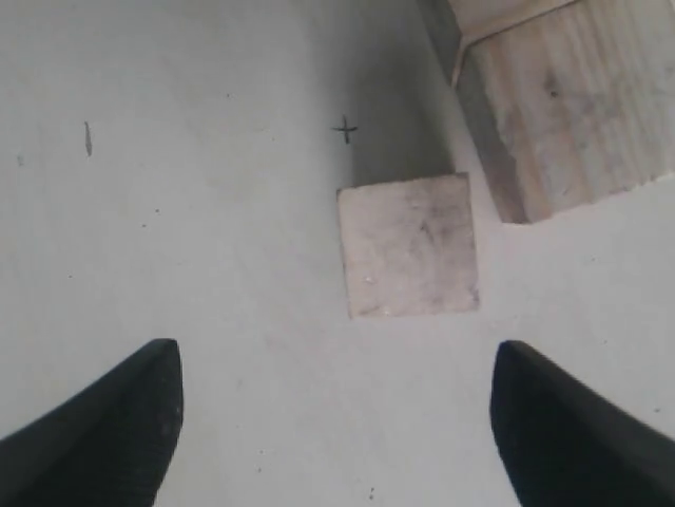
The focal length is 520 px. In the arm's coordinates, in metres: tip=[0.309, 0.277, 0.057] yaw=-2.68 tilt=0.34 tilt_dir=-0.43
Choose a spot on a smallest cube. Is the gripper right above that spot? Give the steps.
Smallest cube: pixel (408, 243)
Where the gripper would land: (358, 329)
Offset right in the picture ≈ 0.014 m
Offset up in the picture ≈ 0.026 m
Picture right, in the arm's axes = (cos(yaw), sin(yaw)) = (cos(-2.68), sin(-2.68)) = (-0.895, -0.445)
Picture up, in the arm's axes = (-sin(yaw), cos(yaw)) = (0.445, -0.895)
Move = offset right × picture right + offset up × picture up = 0.014 × (-0.895, -0.445) + 0.026 × (0.445, -0.895) = (-0.001, -0.029) m
New position = tip + move = (0.309, 0.277) + (-0.001, -0.029) = (0.308, 0.248) m
Length of the move = √((-0.001)² + (-0.029)²) = 0.029 m
Lined up (within 0.02 m)? 0.029 ≥ 0.02, so no
